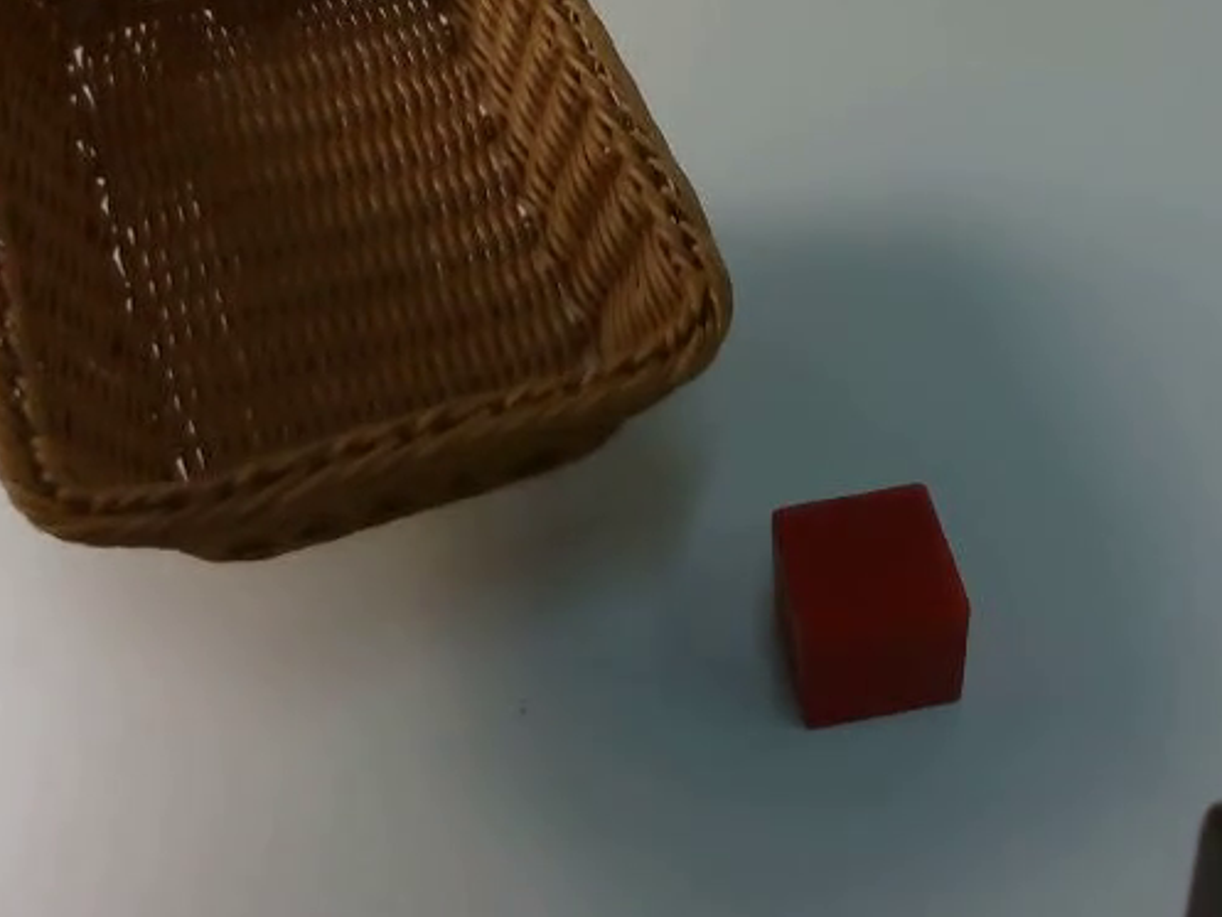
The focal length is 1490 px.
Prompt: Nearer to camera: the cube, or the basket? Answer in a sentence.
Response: The cube sits closer.

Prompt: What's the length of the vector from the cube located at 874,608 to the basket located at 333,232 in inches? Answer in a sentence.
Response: That's roughly 11.0 in.

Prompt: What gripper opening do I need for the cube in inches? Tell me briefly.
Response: Around 2.2 in, I'd say.

